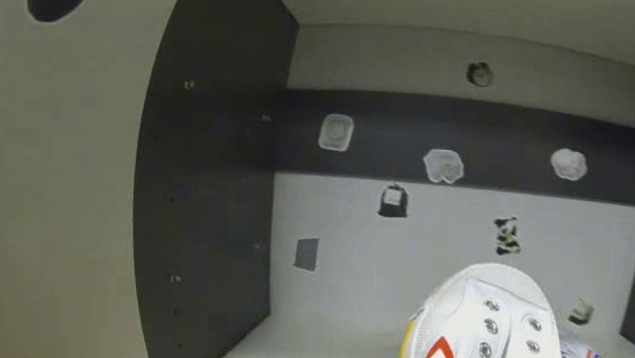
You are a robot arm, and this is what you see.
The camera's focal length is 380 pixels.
Prompt: Need to know how much deeper the spot at [504, 258] is than the spot at [150, 313]. In mm, please. Use a full sentence.
Response: Seen from the camera, the spot at [504, 258] lies further off than the spot at [150, 313] by about 147mm.

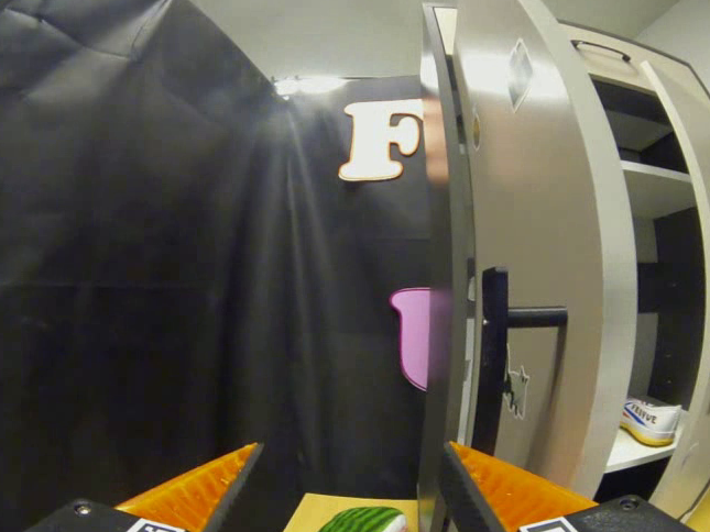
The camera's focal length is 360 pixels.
Prompt: Need to know how much deeper the spot at [249, 358] is than the spot at [583, 106]. In mm, please. Use a full sentence.
Response: Seen from the camera, the spot at [249, 358] lies further off than the spot at [583, 106] by about 627mm.

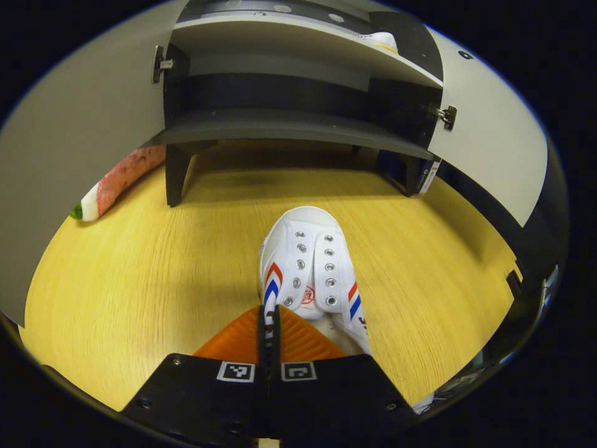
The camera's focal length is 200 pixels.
Prompt: Need to know how much deeper the spot at [431, 215] is than the spot at [229, 244]. In mm, please. Use a full sentence.
Response: Seen from the camera, the spot at [431, 215] lies further off than the spot at [229, 244] by about 133mm.

